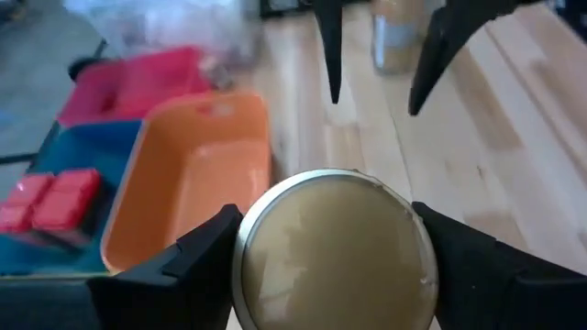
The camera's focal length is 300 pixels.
From where this photo was taken, how far away is the tan round jar at pixel (335,247)? Answer in cm. Format: JSON
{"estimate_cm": 8.7}
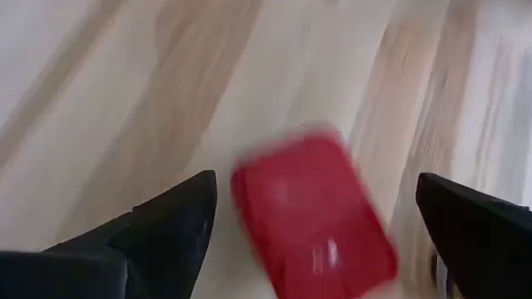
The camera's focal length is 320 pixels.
From where this photo was taken, how far away is the red lid? Answer in cm. Format: JSON
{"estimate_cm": 11.6}
